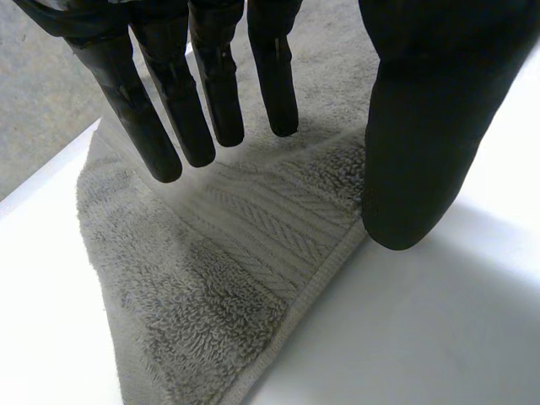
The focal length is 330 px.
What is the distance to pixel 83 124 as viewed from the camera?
588 mm

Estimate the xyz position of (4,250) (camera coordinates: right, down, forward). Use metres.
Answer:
(-0.294, 0.050, 0.363)

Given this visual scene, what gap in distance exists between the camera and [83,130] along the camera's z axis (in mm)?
590

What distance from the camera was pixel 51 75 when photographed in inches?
21.29

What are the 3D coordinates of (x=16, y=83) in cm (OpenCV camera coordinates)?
(-40.4, -19.3, 52.2)

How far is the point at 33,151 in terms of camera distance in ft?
1.849

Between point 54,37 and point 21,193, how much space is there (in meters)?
0.256

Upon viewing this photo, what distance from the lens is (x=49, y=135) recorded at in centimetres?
56.7

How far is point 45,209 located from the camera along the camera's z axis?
0.387m

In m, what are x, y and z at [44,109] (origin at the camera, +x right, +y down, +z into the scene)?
(-0.380, -0.162, 0.551)

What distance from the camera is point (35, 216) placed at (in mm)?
391

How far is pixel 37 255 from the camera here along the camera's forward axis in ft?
0.975

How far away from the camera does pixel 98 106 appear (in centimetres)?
58.9
